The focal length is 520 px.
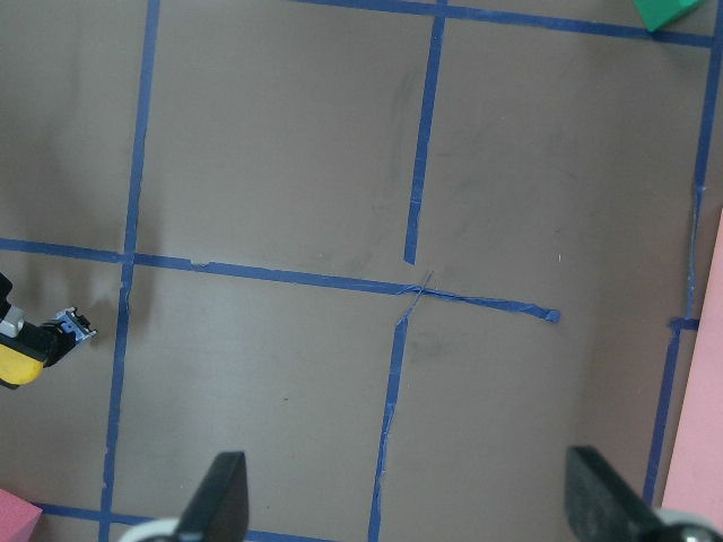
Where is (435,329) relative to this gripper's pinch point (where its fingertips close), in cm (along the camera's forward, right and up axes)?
(29.3, 5.0, 0.9)

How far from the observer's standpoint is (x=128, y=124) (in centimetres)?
44.6

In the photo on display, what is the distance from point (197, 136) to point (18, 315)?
0.639 feet

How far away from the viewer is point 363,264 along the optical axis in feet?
1.479

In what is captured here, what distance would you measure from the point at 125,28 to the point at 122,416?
1.096 feet

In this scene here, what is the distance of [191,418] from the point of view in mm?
462

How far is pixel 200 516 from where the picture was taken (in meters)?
0.112

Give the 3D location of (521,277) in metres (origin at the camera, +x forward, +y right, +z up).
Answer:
(0.449, 0.135, -0.004)

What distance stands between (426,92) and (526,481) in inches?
13.71

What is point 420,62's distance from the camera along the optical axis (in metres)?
0.439

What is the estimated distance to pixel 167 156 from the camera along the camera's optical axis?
44.8cm

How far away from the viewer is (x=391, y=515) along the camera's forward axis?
0.465m

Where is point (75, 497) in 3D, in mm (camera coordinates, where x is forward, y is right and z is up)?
(469, -258, -202)

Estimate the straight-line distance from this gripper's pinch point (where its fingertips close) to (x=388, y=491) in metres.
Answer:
0.332

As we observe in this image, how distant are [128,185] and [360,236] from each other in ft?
0.671

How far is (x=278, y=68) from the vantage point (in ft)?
1.448

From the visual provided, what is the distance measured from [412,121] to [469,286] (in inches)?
5.83

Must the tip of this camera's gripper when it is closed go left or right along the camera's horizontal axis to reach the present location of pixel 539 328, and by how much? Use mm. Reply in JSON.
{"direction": "right", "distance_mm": 140}

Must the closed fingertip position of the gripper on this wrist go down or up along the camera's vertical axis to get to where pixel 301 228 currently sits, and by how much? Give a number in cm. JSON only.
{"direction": "up", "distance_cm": 9.6}

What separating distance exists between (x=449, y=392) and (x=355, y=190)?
0.193 m

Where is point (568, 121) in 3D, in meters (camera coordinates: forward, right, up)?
(0.440, 0.173, 0.127)

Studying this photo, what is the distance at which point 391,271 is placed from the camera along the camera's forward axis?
45.1 cm
